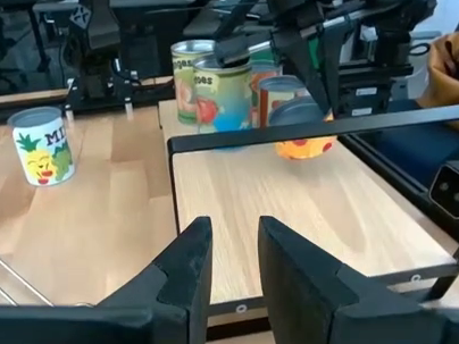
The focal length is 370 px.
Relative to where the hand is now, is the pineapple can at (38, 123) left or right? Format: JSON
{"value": "left"}
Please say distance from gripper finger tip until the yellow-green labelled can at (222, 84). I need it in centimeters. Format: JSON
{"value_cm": 29.9}
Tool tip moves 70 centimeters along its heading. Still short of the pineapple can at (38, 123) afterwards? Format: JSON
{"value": false}
